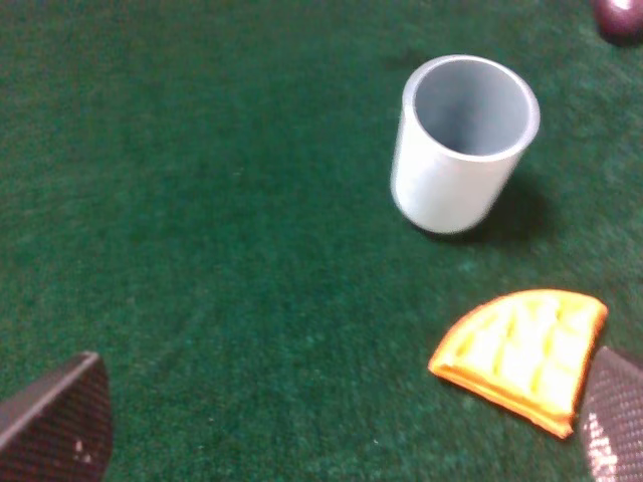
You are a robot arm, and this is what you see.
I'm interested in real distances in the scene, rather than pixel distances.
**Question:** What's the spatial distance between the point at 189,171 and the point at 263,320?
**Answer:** Close to 0.126 m.

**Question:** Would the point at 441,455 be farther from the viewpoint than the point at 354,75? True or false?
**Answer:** False.

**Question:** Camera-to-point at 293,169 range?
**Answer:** Estimated at 0.441 m.

